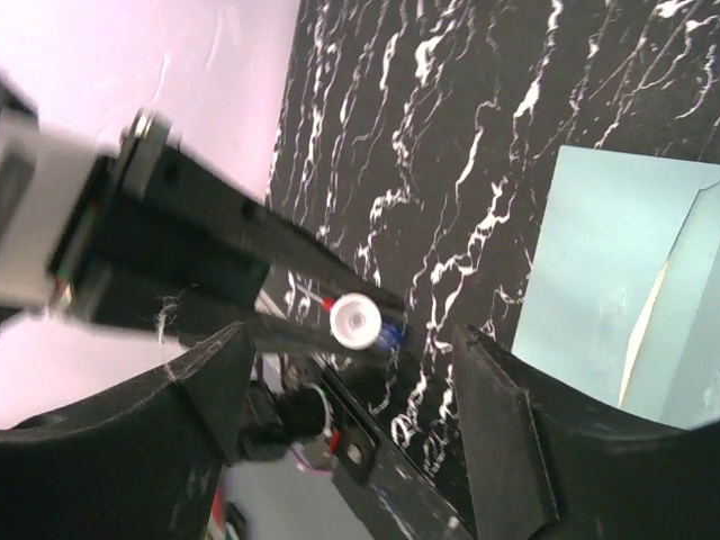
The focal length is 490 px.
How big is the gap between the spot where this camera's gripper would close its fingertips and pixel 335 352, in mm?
60

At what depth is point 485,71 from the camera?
0.384 metres

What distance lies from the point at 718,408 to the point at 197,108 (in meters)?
0.634

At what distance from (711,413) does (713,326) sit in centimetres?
5.0

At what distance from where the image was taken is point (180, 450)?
0.302 feet

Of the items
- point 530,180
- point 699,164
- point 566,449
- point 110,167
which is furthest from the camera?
point 530,180

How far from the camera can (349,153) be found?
54.0cm

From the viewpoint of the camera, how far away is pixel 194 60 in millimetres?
618

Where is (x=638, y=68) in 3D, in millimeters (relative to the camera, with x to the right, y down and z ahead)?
(170, -123, 291)

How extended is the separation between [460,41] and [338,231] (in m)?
0.242

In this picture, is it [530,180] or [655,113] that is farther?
[530,180]

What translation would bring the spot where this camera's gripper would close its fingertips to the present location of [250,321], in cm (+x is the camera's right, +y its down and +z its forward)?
(-4.0, 0.1, 4.6)

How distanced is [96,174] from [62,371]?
2.197ft

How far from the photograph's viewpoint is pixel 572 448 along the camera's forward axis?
0.197ft

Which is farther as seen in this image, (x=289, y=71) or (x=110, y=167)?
(x=289, y=71)

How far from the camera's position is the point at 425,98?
1.443 ft

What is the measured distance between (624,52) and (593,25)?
0.104 ft

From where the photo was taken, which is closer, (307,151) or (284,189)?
(307,151)

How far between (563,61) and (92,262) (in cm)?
31.6

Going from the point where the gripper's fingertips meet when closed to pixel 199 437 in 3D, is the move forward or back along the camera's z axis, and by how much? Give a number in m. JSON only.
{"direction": "back", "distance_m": 0.048}

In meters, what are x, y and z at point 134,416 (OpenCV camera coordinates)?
(-0.036, 0.023, 0.078)

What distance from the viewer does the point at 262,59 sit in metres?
0.661

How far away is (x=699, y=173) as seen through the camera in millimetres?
267

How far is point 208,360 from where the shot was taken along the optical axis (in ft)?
0.358

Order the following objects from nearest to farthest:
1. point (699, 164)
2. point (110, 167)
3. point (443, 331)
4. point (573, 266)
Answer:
point (110, 167) < point (699, 164) < point (573, 266) < point (443, 331)

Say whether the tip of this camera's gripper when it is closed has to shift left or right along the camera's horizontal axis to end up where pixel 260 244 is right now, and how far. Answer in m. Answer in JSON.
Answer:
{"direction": "left", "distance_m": 0.036}

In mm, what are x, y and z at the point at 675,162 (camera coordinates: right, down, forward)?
(184, -62, 276)
